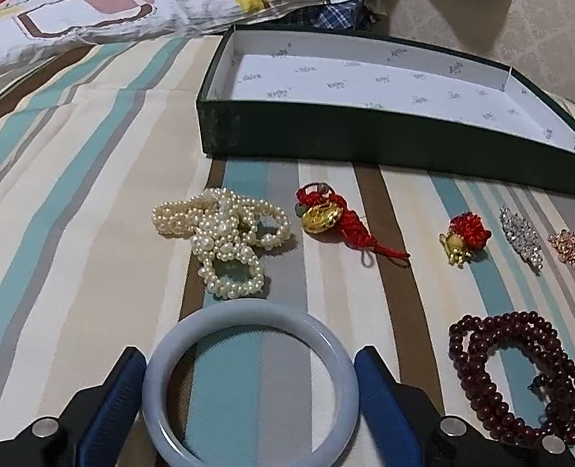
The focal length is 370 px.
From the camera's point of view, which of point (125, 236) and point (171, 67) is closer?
point (125, 236)

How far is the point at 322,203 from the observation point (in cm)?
17.5

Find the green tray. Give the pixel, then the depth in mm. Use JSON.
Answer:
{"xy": [401, 137], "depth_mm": 202}

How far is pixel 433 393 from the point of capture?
0.118 m

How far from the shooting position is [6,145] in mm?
220

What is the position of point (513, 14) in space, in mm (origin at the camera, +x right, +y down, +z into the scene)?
(584, -559, 684)

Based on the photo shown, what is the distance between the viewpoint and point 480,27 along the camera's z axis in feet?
2.537

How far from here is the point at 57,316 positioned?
126mm

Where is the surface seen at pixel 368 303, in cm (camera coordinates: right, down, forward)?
(3.3, 2.8, 14.6)

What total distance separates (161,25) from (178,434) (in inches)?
26.20

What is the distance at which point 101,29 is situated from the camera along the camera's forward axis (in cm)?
49.2

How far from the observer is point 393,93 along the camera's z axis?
0.306 meters

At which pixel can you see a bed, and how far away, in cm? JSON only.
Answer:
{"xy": [40, 17], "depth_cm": 48.2}

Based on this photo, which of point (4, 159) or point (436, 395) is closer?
point (436, 395)

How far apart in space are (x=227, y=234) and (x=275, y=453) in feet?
0.273

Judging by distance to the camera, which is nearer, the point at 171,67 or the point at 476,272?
the point at 476,272

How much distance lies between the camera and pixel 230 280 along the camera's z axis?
147 millimetres

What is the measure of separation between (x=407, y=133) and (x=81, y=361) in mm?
197

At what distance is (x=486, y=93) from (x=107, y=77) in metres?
0.402

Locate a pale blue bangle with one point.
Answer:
(248, 402)
